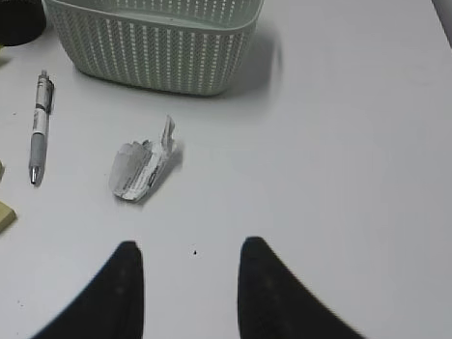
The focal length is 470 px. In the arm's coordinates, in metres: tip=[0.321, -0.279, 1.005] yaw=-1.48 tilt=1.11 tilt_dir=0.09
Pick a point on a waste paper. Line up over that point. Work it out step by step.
Waste paper: pixel (140, 167)
Where the gripper would land: below the picture
Offset right in the picture ≈ -0.040 m
Offset up in the picture ≈ 0.208 m
Picture right, in the arm's axes = (cos(yaw), sin(yaw)) = (cos(-1.48), sin(-1.48)) = (0.091, -0.996)
Picture up, in the arm's axes = (-sin(yaw), cos(yaw)) = (0.996, 0.091)
Move = offset right × picture right + offset up × picture up = -0.040 × (0.091, -0.996) + 0.208 × (0.996, 0.091) = (0.204, 0.059) m
Target = tip + move = (0.321, -0.279) + (0.204, 0.059) = (0.525, -0.220) m
Length of the move = √(0.204² + 0.059²) = 0.212 m
Lined up before the move (within 0.02 m)? 0.212 ≥ 0.02, so no
